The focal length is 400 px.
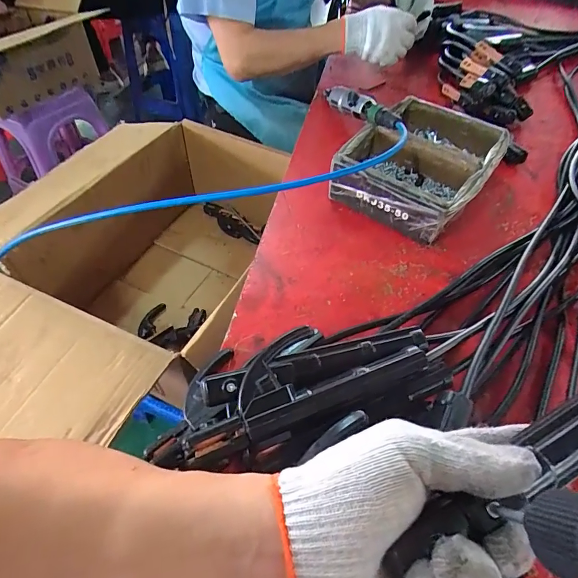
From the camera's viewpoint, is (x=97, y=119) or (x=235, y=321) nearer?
(x=235, y=321)

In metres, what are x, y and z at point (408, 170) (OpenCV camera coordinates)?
(0.185, -0.183, 0.616)

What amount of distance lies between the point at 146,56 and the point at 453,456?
7.286 feet

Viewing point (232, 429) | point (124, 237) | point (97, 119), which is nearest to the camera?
point (232, 429)

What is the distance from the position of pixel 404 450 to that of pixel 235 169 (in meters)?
0.772

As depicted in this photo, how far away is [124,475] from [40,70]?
58.17 inches

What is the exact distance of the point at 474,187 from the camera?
528 millimetres

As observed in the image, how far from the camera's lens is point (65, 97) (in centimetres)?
140.3

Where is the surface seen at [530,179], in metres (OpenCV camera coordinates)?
(0.394, -0.179, 0.653)

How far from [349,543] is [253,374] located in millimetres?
143

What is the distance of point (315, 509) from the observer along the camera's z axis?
0.192 metres

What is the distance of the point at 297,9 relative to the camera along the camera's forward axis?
2.886 feet

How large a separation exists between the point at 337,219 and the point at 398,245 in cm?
9.5

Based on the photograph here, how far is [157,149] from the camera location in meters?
0.849

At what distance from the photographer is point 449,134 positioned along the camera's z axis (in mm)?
654

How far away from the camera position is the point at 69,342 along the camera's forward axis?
520 mm

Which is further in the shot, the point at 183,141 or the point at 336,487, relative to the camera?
the point at 183,141

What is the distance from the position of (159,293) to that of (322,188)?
16.88 inches

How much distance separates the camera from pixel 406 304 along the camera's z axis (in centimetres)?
48.5

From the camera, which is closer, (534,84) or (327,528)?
(327,528)

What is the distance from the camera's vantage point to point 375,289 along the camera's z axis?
19.48 inches

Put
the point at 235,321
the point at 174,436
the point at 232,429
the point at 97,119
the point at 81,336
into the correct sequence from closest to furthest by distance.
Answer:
the point at 232,429
the point at 174,436
the point at 235,321
the point at 81,336
the point at 97,119

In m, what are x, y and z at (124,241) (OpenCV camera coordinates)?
(-0.342, -0.098, 0.828)
